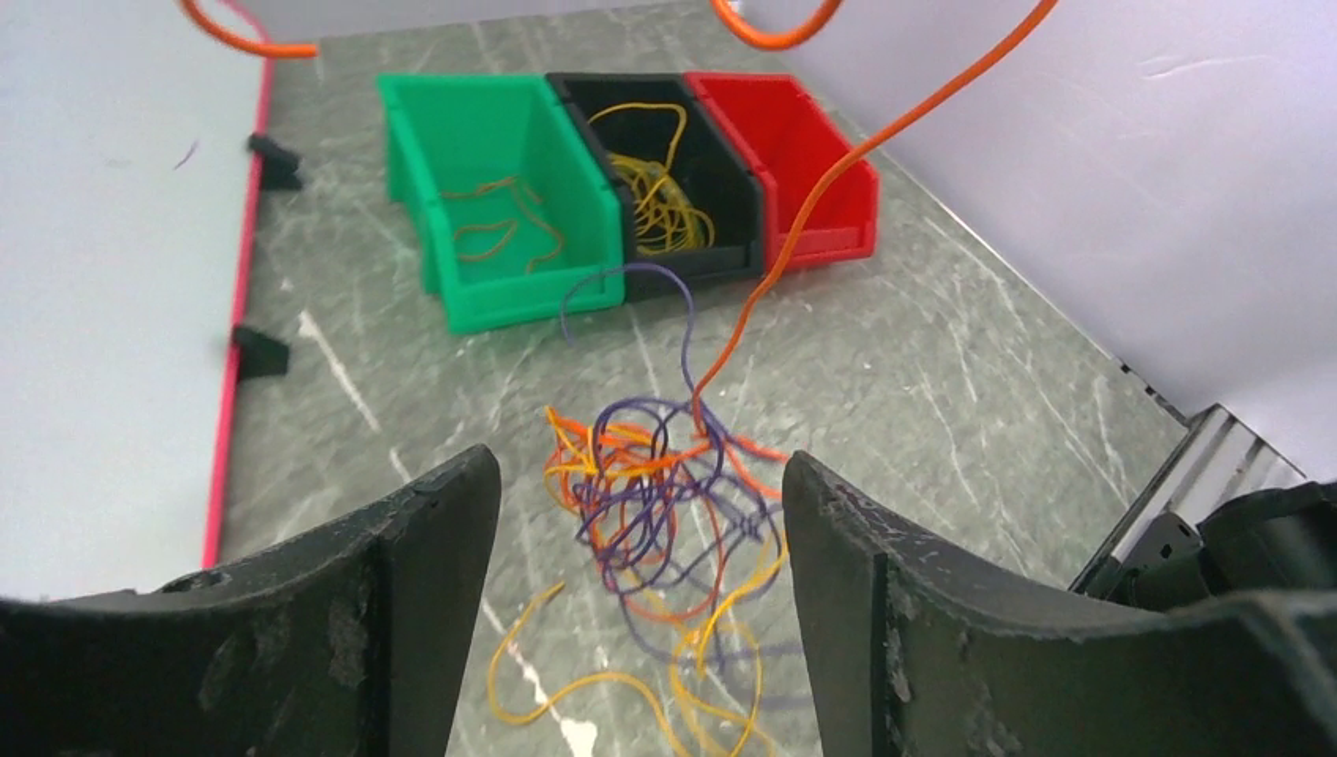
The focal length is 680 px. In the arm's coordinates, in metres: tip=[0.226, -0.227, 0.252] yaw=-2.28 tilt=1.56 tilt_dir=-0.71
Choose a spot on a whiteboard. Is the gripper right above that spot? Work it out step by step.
Whiteboard: pixel (131, 101)
Spot straight below the gripper: (511, 712)
Gap right in the image: about -0.264 m
Gap up in the image: about 0.272 m
Image right, in the arm's axes = (cos(yaw), sin(yaw)) = (cos(-2.28), sin(-2.28)) = (-0.651, -0.759)
Image up, in the arm's axes = (-sin(yaw), cos(yaw)) = (0.759, -0.651)
Move = gap right * image right + gap up * image up = -0.264 * (-0.651, -0.759) + 0.272 * (0.759, -0.651) = (0.378, 0.023) m
Target = tip + move = (0.226, -0.227) + (0.378, 0.023) = (0.604, -0.204) m
Length of the move = sqrt(0.378^2 + 0.023^2) = 0.379 m
Lined up (within 0.02 m)? 0.379 >= 0.02, so no
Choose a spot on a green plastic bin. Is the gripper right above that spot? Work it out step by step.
Green plastic bin: pixel (480, 130)
Spot straight below the gripper: (511, 712)
Gap right in the image: about -0.089 m
Gap up in the image: about 0.381 m
Image right, in the arm's axes = (cos(yaw), sin(yaw)) = (cos(-2.28), sin(-2.28)) = (-0.651, -0.759)
Image up, in the arm's axes = (-sin(yaw), cos(yaw)) = (0.759, -0.651)
Move = gap right * image right + gap up * image up = -0.089 * (-0.651, -0.759) + 0.381 * (0.759, -0.651) = (0.347, -0.180) m
Target = tip + move = (0.226, -0.227) + (0.347, -0.180) = (0.573, -0.407) m
Length of the move = sqrt(0.347^2 + (-0.180)^2) = 0.391 m
Lined up (within 0.02 m)? 0.391 >= 0.02, so no
